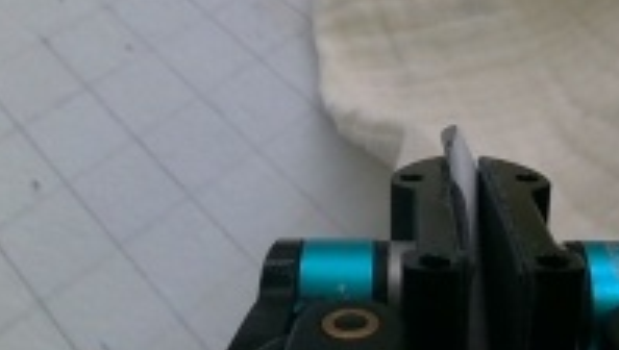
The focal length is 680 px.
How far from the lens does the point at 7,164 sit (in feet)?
0.582

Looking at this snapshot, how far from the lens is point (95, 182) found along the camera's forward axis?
0.565 feet

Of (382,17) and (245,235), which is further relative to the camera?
(382,17)

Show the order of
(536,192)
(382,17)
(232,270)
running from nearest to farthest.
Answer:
(536,192), (232,270), (382,17)

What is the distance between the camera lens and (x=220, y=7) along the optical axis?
8.05 inches

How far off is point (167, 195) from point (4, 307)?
0.042 meters

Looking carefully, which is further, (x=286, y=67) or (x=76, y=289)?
(x=286, y=67)

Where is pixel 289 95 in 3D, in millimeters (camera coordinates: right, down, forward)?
(-5, -21, 184)

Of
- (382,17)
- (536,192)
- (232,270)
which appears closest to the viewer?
(536,192)

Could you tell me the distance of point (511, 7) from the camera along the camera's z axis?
6.95 inches

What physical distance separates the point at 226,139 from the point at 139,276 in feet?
0.135

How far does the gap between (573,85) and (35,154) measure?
0.446ft

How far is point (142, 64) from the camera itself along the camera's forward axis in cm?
19.4

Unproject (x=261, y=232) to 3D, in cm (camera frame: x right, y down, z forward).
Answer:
(-1.1, 1.3, 16.0)

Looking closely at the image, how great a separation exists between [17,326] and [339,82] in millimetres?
94

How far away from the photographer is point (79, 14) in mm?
207

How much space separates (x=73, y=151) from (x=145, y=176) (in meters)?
0.021

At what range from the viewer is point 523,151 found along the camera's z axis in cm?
16.0

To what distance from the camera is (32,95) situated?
19.0 centimetres

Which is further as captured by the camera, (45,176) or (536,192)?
(45,176)

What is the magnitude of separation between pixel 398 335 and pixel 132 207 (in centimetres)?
11.1

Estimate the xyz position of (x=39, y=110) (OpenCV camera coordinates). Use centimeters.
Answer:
(-6.9, -1.7, 18.7)

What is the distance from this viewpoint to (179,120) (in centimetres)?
18.2
